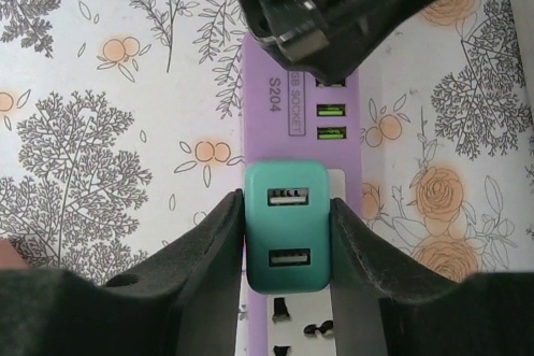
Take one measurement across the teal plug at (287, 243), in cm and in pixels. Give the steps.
True span ≈ 4.1 cm
Edges: (286, 160), (288, 293)
Span in pixels = √((288 − 286)² + (293 − 160)²) = 133 px
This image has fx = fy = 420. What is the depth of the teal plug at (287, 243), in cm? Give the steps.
Depth = focal length × true span ÷ span in pixels = 420 × 4.1 ÷ 133 = 12.9 cm
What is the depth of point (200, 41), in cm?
19.8
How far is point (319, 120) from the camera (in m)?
0.17
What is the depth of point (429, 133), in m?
0.21
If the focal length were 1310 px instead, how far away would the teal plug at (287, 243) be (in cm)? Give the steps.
Depth = focal length × true span ÷ span in pixels = 1310 × 4.1 ÷ 133 = 40.4 cm
